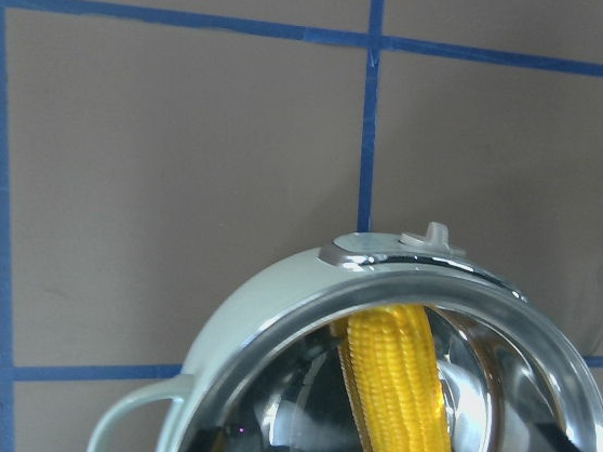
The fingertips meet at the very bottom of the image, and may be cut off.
Operator: Tell me whether the corn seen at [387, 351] sits left of the fingers. Write 1 for yes and 0 for no.
Robot: 0
Operator: how far do the fingers have to go forward to get to the corn
Robot: 12.6 centimeters
